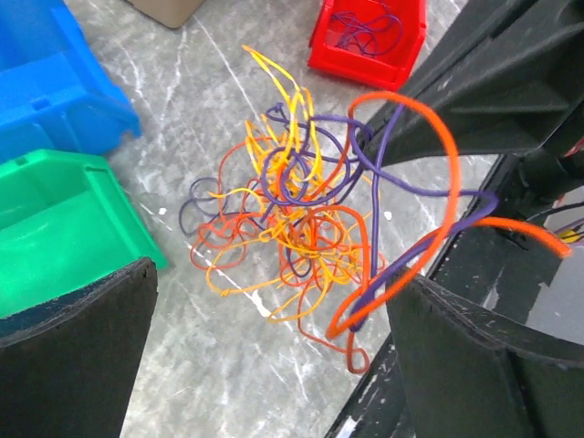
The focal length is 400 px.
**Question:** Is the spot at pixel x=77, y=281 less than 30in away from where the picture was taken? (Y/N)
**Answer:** Y

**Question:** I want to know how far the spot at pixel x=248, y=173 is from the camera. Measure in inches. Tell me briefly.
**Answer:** 16.7in or so.

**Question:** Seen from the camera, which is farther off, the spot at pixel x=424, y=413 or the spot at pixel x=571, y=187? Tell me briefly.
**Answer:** The spot at pixel x=571, y=187, by depth.

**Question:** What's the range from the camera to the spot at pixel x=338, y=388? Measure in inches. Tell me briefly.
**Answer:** The spot at pixel x=338, y=388 sits about 14.7in away.

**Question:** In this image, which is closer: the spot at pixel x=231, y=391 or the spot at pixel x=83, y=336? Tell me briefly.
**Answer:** Closer: the spot at pixel x=83, y=336

